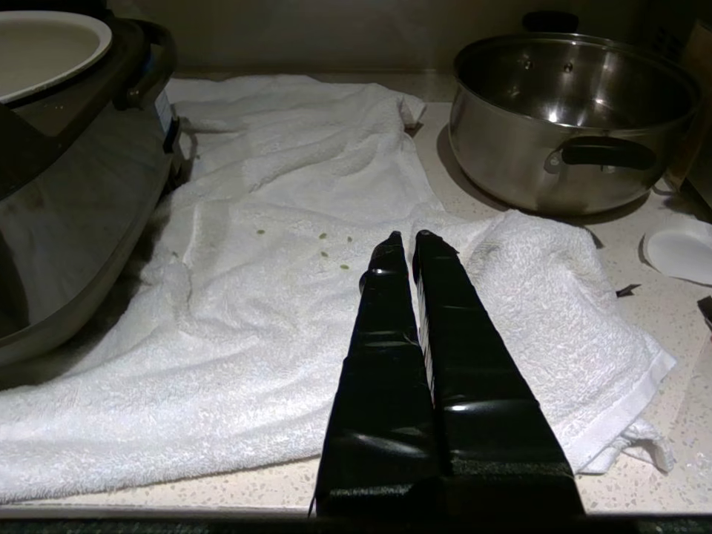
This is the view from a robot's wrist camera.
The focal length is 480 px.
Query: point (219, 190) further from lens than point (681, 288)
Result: Yes.
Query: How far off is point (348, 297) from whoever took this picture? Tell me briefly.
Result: Its depth is about 40.5 centimetres.
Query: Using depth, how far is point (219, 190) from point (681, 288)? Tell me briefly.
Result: Close to 46.1 centimetres.
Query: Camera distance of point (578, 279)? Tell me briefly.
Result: That's 32.9 centimetres.
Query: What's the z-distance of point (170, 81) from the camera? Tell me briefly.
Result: Its depth is about 68.4 centimetres.
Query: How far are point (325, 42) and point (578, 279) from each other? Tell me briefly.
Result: Around 52.6 centimetres, point to point.
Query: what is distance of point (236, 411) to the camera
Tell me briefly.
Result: 32.9 centimetres or so.
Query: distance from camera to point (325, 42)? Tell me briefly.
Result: Approximately 68.4 centimetres.
